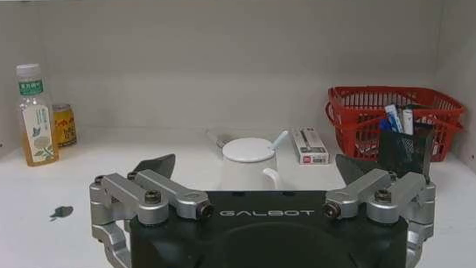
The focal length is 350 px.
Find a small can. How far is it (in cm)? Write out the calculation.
Position in the image: (64, 125)
Edges: (62, 104), (66, 145)
Span in the image = √((66 − 62)² + (145 − 104)²) = 41 px
Real span ≈ 9.3 cm
Distance = focal length × real span ÷ span in the image = 350 × 9.3 ÷ 41 = 79.4 cm
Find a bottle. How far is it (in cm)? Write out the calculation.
Position in the image: (33, 116)
Edges: (29, 64), (43, 164)
Span in the image = √((43 − 29)² + (164 − 64)²) = 101 px
Real span ≈ 20.5 cm
Distance = focal length × real span ÷ span in the image = 350 × 20.5 ÷ 101 = 71.0 cm
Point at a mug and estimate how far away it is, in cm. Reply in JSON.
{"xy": [249, 165], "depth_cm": 50.6}
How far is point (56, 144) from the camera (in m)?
0.72
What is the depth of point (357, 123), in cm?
66.8
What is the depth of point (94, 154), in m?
0.75
